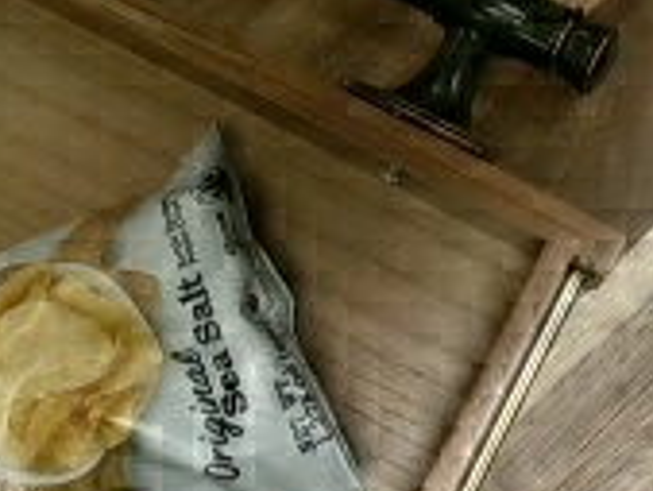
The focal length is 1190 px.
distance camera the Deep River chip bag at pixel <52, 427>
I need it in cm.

Looks like 39.1 cm.

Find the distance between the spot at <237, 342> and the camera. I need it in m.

Depth: 0.379 m.

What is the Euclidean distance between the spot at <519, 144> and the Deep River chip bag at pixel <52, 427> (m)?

~0.182 m

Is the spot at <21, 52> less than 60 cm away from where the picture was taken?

yes

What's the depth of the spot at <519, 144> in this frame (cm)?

It's roughly 42.9 cm from the lens.

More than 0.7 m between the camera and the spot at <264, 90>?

no

